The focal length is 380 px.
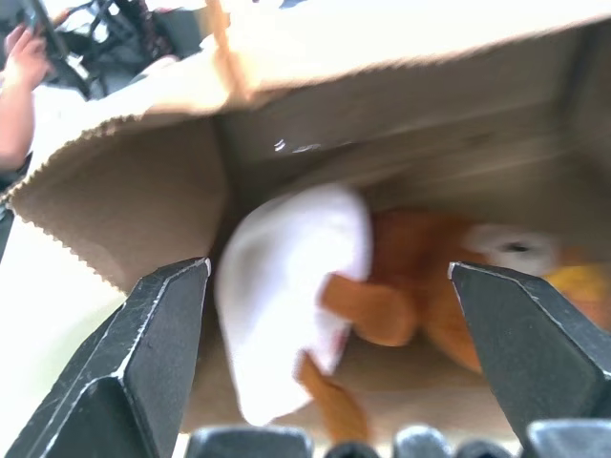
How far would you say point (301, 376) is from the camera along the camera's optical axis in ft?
0.420

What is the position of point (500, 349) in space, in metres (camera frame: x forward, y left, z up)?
(0.081, -0.043, -0.026)

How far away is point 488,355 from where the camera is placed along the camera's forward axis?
3.37 inches

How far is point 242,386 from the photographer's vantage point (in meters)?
0.137

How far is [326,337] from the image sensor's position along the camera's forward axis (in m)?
0.133

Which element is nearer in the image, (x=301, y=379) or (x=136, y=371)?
(x=136, y=371)

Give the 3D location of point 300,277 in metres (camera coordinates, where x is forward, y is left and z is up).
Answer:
(0.140, 0.001, -0.018)

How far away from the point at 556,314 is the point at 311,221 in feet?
0.315

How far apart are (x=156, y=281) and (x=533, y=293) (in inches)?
2.93

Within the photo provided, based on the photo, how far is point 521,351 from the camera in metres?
0.074

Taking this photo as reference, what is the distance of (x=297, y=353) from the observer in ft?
0.434

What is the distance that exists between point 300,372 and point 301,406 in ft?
0.054

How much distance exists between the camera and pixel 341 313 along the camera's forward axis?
0.130m

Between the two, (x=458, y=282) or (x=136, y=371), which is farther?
(x=458, y=282)

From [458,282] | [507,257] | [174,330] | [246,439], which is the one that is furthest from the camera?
[507,257]

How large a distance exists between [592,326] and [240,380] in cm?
11.0

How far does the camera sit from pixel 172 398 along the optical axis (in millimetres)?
69

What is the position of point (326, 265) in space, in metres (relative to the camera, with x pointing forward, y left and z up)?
(0.140, -0.009, -0.014)

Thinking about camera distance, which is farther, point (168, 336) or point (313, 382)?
point (313, 382)

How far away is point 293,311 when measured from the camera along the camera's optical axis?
0.448 ft

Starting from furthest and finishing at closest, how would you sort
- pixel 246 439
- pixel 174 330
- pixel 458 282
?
pixel 458 282 → pixel 174 330 → pixel 246 439
